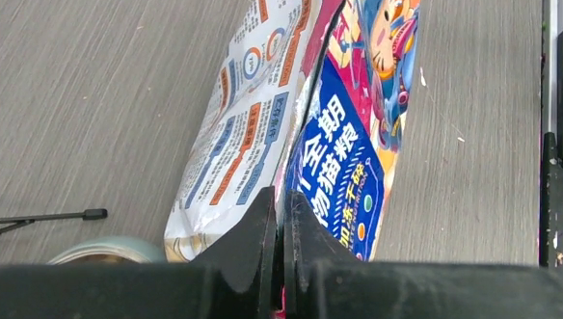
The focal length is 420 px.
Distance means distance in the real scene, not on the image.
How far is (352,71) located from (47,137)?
1.198ft

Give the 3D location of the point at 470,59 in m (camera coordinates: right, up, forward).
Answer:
(0.242, 0.128, 0.524)

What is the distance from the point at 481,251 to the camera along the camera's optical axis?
1.442 feet

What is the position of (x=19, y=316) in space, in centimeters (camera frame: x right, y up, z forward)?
(-2.0, -1.2, 3.2)

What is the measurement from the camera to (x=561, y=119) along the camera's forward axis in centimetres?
49.2

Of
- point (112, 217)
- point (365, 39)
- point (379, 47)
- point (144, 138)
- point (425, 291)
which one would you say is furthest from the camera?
point (144, 138)

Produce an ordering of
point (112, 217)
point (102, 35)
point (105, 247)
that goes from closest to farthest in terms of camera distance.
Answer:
point (105, 247)
point (112, 217)
point (102, 35)

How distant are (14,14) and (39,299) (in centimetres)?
57.9

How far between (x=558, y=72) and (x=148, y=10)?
0.523m

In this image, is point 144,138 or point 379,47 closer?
point 379,47

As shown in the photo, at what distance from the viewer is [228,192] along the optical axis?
0.219 metres

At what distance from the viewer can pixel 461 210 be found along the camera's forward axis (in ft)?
1.487

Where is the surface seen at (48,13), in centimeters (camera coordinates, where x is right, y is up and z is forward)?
(-28.1, 17.7, 49.7)

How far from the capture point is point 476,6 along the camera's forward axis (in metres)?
0.555

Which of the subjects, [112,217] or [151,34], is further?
[151,34]

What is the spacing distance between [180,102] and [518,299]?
463 mm

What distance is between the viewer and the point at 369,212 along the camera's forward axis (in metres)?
0.274

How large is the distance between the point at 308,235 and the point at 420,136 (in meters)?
0.414

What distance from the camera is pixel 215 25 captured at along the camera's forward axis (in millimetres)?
510

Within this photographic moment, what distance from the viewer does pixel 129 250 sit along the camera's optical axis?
0.366 meters

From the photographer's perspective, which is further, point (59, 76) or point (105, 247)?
point (59, 76)

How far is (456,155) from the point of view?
47.5 cm

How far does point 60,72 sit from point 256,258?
47.3 cm
